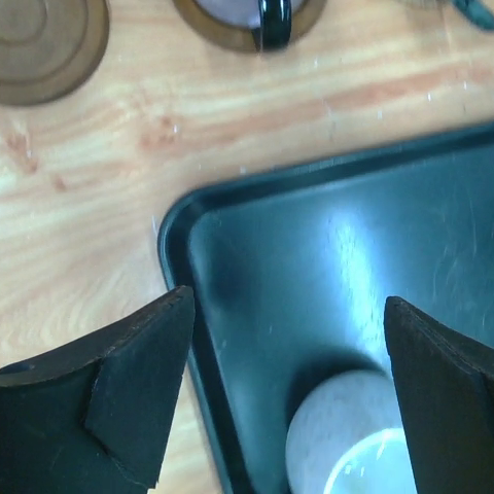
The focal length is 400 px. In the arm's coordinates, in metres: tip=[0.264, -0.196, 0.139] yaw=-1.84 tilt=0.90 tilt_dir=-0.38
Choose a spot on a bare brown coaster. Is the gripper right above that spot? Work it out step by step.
Bare brown coaster: at (23, 51)
Going straight down, the gripper lands at: (265, 281)
Offset right in the picture ≈ -0.151 m
Offset up in the picture ≈ 0.137 m
Picture right, in the arm's axes = (cos(yaw), sin(yaw)) = (cos(-1.84), sin(-1.84)) = (-0.266, -0.964)
Picture up, in the arm's axes = (-sin(yaw), cos(yaw)) = (0.964, -0.266)
Move = offset right * picture right + offset up * picture up = -0.151 * (-0.266, -0.964) + 0.137 * (0.964, -0.266) = (0.172, 0.109) m
New position = tip + move = (0.264, -0.196) + (0.172, 0.109) = (0.436, -0.087) m
Distance to move = sqrt(0.172^2 + 0.109^2) = 0.204 m
Lined up (within 0.02 m)? 0.204 >= 0.02, so no
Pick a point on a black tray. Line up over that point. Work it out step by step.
Black tray: at (479, 223)
Going straight down, the gripper lands at: (265, 281)
Offset right in the picture ≈ 0.156 m
Offset up in the picture ≈ 0.044 m
Picture right, in the arm's axes = (cos(yaw), sin(yaw)) = (cos(-1.84), sin(-1.84)) = (-0.266, -0.964)
Picture up, in the arm's axes = (-sin(yaw), cos(yaw)) = (0.964, -0.266)
Move = offset right * picture right + offset up * picture up = 0.156 * (-0.266, -0.964) + 0.044 * (0.964, -0.266) = (0.001, -0.162) m
New position = tip + move = (0.264, -0.196) + (0.001, -0.162) = (0.265, -0.358) m
Distance to move = sqrt(0.001^2 + (-0.162)^2) = 0.162 m
Lined up before the move (within 0.02 m)? 0.162 >= 0.02, so no
